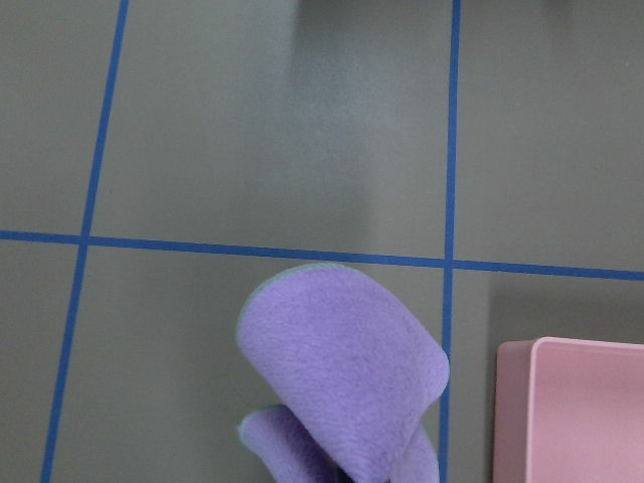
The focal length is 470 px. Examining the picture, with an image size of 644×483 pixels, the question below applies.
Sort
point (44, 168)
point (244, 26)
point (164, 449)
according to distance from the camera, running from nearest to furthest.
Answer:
point (164, 449), point (44, 168), point (244, 26)

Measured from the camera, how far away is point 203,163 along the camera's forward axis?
528 mm

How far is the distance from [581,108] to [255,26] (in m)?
0.40

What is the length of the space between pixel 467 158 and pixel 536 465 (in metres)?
0.34

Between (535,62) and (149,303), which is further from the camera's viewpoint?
(535,62)

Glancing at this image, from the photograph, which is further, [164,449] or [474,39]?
[474,39]

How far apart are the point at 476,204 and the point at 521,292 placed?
0.11 meters

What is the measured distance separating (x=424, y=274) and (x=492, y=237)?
8.9 cm

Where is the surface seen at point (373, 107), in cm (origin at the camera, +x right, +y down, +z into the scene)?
(5.9, -15.5, 54.4)

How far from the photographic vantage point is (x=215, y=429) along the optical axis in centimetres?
48.1

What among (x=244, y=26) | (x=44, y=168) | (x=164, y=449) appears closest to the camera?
(x=164, y=449)

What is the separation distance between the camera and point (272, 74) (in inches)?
21.57

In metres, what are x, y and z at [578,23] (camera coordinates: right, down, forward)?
(0.313, -0.266, 0.568)

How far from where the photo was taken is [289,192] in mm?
525

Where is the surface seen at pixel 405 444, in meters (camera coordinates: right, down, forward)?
(0.032, 0.079, 0.180)

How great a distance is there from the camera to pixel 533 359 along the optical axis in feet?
1.33

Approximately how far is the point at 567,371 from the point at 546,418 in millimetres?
54

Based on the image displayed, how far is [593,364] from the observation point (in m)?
0.50

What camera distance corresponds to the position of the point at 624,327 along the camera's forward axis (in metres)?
0.51

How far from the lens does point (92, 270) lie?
50.5 centimetres

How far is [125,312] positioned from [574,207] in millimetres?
512

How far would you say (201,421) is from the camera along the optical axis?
482 millimetres

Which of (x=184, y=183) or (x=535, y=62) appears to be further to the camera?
(x=535, y=62)
